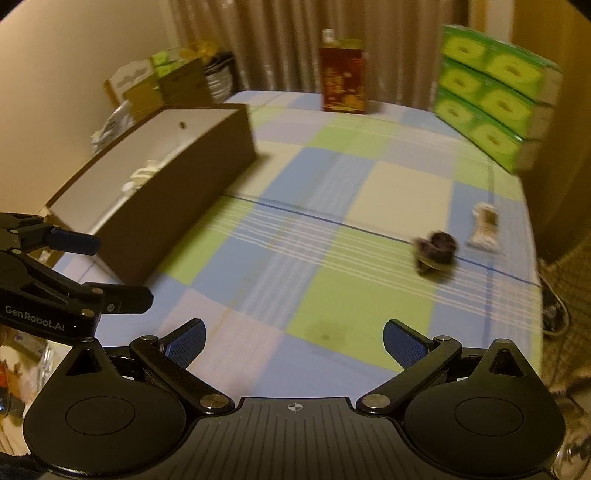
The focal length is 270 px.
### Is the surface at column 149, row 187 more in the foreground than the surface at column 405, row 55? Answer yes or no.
yes

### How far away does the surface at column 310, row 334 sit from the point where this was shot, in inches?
roughly 11.5 inches

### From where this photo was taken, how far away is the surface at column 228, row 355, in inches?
roughly 11.2 inches

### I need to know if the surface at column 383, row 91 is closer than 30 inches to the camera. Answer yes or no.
no

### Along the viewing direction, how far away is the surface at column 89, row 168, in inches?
roughly 15.9 inches

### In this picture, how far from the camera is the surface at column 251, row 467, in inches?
roughly 1.5 inches

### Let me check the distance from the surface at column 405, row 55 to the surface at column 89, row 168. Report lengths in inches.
roughly 57.9 inches

